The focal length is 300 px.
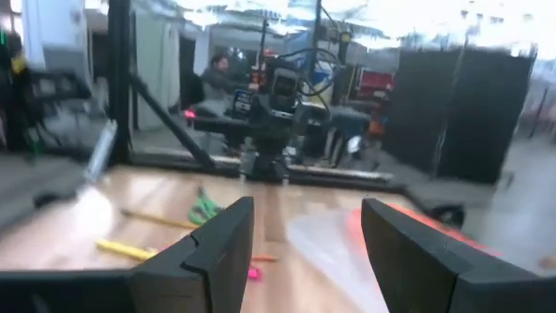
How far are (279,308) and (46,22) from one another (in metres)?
3.93

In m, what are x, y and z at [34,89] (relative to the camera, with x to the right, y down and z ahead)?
(-0.611, -0.168, 0.765)

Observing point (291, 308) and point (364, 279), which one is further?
point (364, 279)

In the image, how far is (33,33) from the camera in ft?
9.94

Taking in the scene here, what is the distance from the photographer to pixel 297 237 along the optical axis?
0.51m

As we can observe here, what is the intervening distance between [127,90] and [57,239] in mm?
387

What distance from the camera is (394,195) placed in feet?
2.56

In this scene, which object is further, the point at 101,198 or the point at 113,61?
the point at 113,61

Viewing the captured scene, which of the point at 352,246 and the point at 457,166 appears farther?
the point at 457,166

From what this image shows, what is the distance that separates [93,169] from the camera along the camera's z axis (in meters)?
0.66

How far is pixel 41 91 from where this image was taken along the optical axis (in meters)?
0.82

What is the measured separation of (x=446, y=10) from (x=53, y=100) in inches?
138.14

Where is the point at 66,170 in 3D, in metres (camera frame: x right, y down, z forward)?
(-0.534, 0.034, 0.769)

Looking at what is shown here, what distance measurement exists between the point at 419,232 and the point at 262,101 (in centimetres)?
50.6

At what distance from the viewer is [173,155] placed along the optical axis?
2.738 ft

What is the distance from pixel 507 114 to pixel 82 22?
4.86m

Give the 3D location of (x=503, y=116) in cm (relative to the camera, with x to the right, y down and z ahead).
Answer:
(259.0, -45.6, 345.3)

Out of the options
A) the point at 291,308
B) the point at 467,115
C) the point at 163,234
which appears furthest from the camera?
the point at 467,115

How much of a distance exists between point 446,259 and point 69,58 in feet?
13.22

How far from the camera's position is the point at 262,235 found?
1.674ft

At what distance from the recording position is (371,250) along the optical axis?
0.311 ft

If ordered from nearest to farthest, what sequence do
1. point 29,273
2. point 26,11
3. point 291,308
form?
point 29,273
point 291,308
point 26,11

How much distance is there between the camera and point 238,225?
8.2 centimetres
